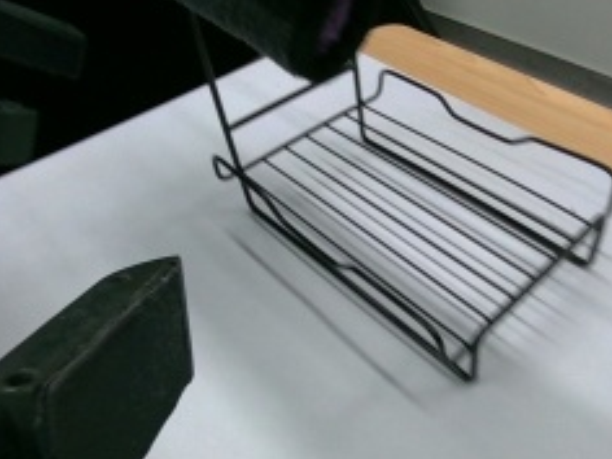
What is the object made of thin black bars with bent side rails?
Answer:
It is a wire rack.
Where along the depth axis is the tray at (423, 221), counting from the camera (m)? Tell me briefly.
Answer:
0.361 metres.
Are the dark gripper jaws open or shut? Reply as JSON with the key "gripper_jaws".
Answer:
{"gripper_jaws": "open"}
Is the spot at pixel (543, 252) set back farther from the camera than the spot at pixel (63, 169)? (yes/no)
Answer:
no
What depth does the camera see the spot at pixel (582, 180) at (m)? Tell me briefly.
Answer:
Estimated at 0.365 metres.
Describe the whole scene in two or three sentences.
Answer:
A black wire rack stands empty on a white surface, with a strip of light wood behind it. Dark gripper jaws reach in from the left and top of the view.
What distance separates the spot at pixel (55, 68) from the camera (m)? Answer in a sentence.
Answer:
It's about 0.294 metres away.
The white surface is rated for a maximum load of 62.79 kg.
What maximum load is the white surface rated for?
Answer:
The white surface is rated for a maximum load of 62.79 kg.
